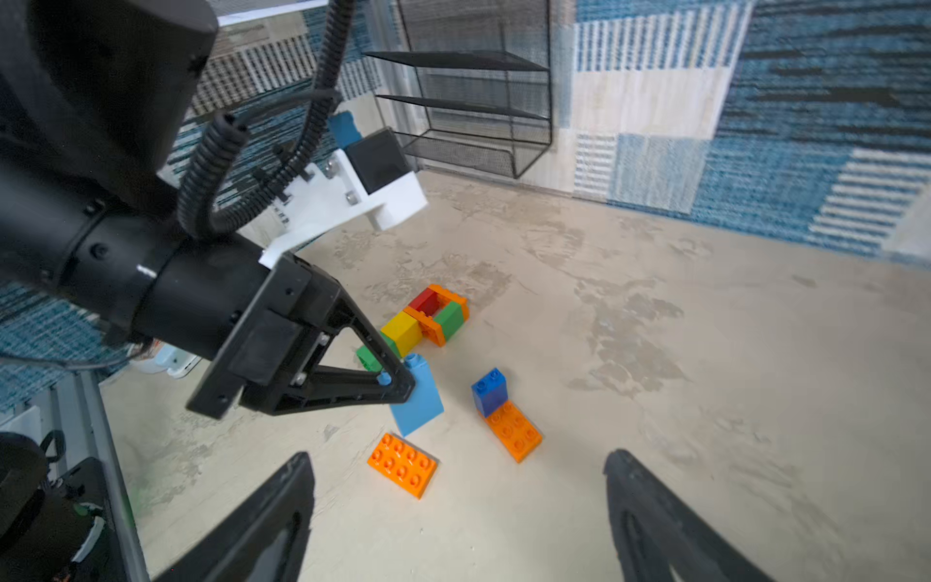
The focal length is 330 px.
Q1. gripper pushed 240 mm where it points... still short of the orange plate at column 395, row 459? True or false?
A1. False.

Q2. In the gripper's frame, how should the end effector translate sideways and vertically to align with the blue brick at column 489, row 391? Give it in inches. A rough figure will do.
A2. To center the blue brick at column 489, row 391 on the tool axis, the gripper moves 1 in right and 5 in down.

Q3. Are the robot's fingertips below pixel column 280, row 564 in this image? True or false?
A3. False.

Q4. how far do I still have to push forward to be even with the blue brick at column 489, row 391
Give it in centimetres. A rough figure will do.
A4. Looks like 18 cm.

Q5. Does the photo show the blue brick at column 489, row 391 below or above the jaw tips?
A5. In the photo, the blue brick at column 489, row 391 is above the jaw tips.

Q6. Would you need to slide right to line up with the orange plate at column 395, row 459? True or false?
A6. False.

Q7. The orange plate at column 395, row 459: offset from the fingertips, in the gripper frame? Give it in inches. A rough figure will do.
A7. Move the gripper 3 in left, 8 in down and 6 in forward.

